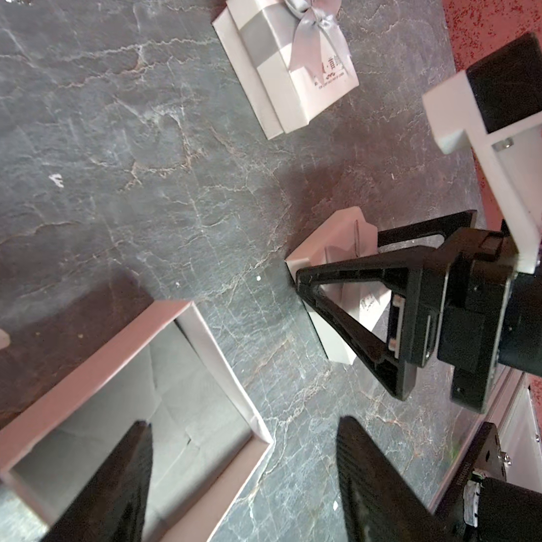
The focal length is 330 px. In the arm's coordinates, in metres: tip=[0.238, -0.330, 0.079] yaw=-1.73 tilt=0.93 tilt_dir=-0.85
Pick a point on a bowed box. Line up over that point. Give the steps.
Bowed box: pixel (256, 24)
Spot straight below the gripper: (155, 399)
Error right in the picture ≈ 0.039 m
Error up in the picture ≈ 0.177 m
Picture right, in the arm's axes = (cos(yaw), sin(yaw)) = (cos(-1.73), sin(-1.73)) = (-0.159, -0.987)
Picture up, in the arm's axes = (-sin(yaw), cos(yaw)) = (0.987, -0.159)
Move = error right · picture right + error up · picture up = 0.039 · (-0.159, -0.987) + 0.177 · (0.987, -0.159) = (0.168, -0.067) m
Goal = tip + move = (0.238, -0.330) + (0.168, -0.067) = (0.406, -0.397) m
Distance to move = √(0.168² + (-0.067)²) = 0.181 m
Lined up before moving (within 0.02 m)? 0.181 ≥ 0.02, so no
